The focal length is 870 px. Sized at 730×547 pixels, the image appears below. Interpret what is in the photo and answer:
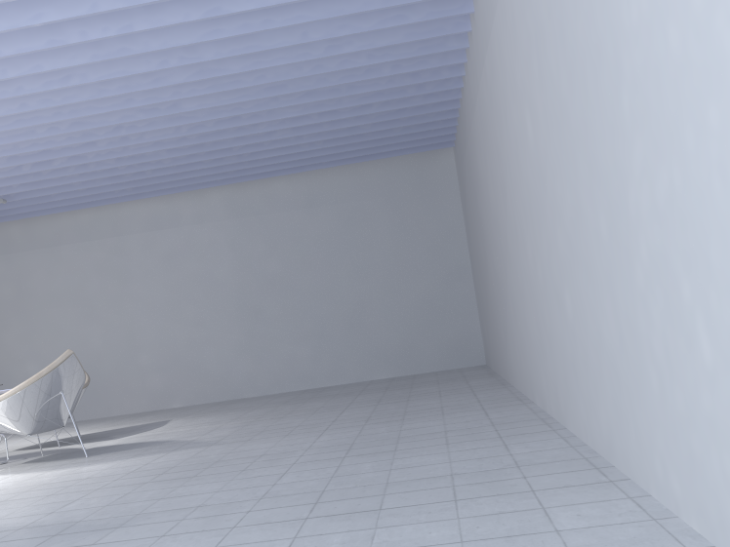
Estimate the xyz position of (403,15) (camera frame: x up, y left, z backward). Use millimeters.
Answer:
(1620, -240, -5491)

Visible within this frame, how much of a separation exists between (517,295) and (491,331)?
2.87m

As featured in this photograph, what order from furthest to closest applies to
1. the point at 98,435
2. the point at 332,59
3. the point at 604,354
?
the point at 98,435
the point at 332,59
the point at 604,354

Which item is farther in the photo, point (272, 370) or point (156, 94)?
point (272, 370)

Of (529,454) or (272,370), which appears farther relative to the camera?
(272,370)

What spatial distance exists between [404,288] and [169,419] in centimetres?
319

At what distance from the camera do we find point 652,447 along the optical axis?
244 centimetres

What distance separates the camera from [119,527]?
3167 millimetres

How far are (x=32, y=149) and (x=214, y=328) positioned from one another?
3655 mm

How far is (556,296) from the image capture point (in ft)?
12.5

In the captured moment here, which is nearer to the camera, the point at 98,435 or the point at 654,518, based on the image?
the point at 654,518

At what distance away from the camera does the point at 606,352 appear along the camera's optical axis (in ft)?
9.48

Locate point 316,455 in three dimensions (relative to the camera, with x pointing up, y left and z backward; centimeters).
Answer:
(-92, 24, -435)

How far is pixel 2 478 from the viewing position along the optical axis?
5.31 meters

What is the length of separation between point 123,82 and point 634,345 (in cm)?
452

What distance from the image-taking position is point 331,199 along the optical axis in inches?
400

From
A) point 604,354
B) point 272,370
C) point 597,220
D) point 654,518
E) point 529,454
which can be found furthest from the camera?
point 272,370

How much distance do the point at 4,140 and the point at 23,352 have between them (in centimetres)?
433

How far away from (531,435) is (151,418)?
18.6 ft

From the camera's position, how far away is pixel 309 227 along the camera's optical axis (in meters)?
10.2

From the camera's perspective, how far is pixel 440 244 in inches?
395

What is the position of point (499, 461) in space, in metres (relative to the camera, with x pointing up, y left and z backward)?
(-0.75, -0.53, -3.45)

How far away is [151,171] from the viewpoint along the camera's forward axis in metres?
8.81
